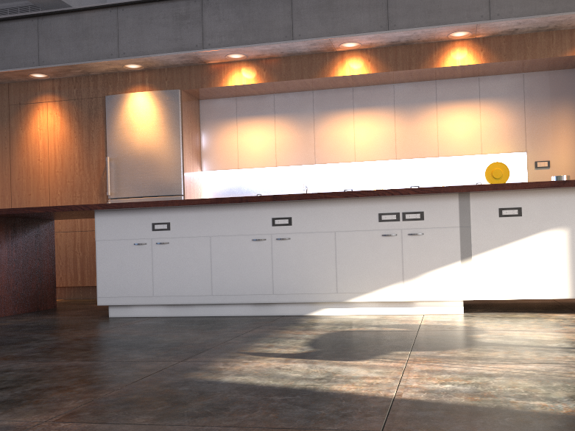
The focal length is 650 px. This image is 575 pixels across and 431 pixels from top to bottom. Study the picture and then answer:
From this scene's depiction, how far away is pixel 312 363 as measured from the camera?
3012mm

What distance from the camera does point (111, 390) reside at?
2594mm

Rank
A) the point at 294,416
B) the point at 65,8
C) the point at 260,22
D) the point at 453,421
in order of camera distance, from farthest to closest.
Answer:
the point at 65,8 > the point at 260,22 > the point at 294,416 > the point at 453,421

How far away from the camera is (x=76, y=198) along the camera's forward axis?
316 inches

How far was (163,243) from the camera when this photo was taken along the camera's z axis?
5.42 metres

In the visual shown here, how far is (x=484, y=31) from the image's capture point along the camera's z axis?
265 inches

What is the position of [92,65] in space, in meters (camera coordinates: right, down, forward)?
(-2.23, -1.72, 7.61)

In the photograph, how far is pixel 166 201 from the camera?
5.32m

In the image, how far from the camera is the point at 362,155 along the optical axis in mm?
7740

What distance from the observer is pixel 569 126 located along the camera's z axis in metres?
7.19

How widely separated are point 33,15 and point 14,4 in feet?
5.62

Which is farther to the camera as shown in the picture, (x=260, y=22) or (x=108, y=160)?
(x=108, y=160)

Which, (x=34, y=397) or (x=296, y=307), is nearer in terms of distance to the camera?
(x=34, y=397)

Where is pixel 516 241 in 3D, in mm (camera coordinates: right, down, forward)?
(1692, 193, 4760)

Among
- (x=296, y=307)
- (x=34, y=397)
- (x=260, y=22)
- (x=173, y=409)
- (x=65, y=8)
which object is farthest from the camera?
(x=65, y=8)

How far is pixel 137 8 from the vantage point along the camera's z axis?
291 inches

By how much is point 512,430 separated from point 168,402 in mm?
1187

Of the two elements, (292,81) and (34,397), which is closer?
(34,397)

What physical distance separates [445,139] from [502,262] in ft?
9.86

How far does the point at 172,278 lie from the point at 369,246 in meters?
1.66

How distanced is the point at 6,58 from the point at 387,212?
17.1 ft

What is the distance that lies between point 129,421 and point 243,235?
322 centimetres

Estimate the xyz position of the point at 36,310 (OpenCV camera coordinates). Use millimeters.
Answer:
(-2469, 934, 6479)
